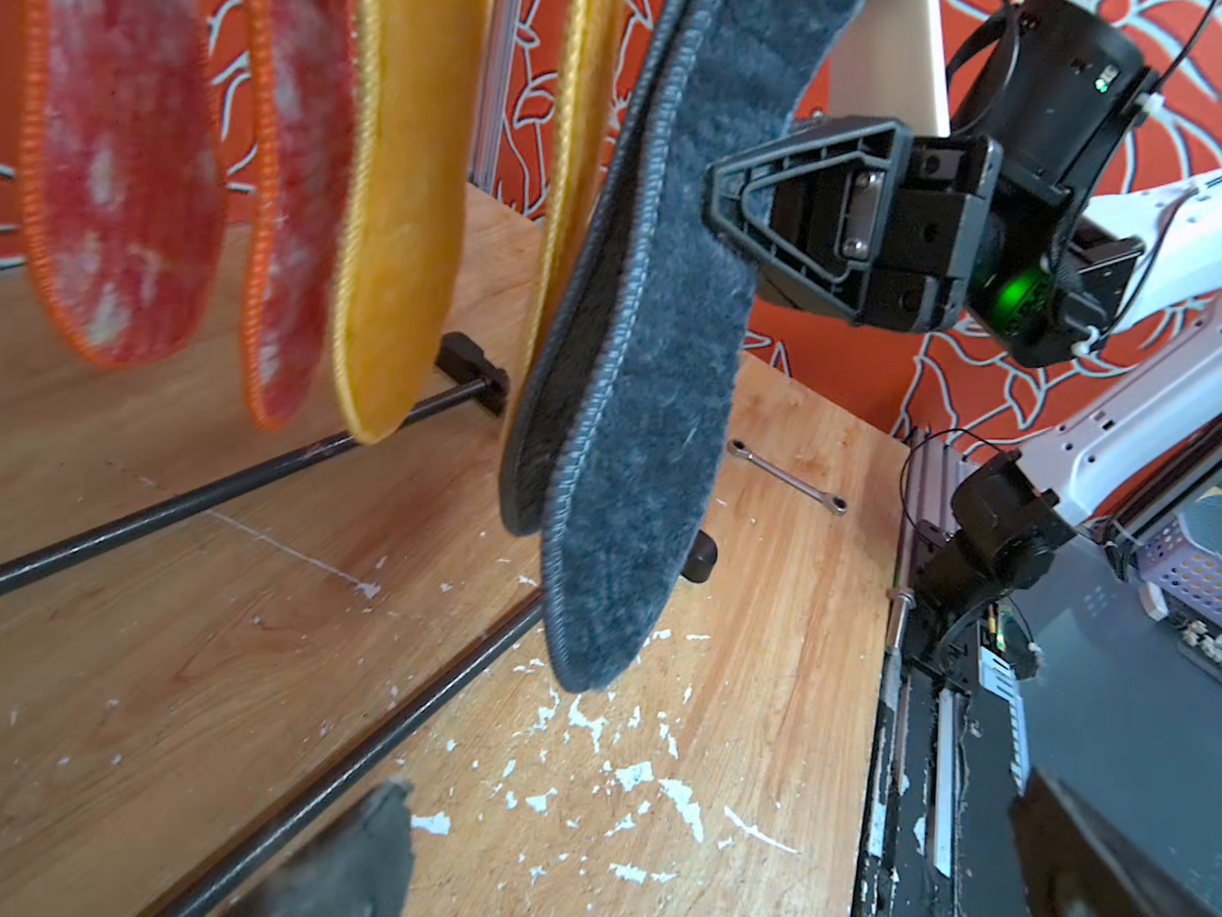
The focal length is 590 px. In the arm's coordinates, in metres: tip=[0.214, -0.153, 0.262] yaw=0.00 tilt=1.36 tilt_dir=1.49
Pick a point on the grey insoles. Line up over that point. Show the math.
Grey insoles: at (643, 380)
Where the gripper would land: below the picture
Offset right in the picture ≈ -0.015 m
Offset up in the picture ≈ 0.127 m
Picture right, in the arm's axes = (cos(yaw), sin(yaw)) = (cos(0.00), sin(0.00)) = (1.000, 0.000)
Picture up, in the arm's axes = (-sin(yaw), cos(yaw)) = (0.000, 1.000)
Move = offset right × picture right + offset up × picture up = -0.015 × (1.000, 0.000) + 0.127 × (0.000, 1.000) = (-0.015, 0.127) m
New position = tip + move = (0.214, -0.153) + (-0.015, 0.127) = (0.199, -0.026) m
Length of the move = √((-0.015)² + 0.127²) = 0.128 m
Lined up to begin with (within 0.02 m)? 0.128 ≥ 0.02, so no
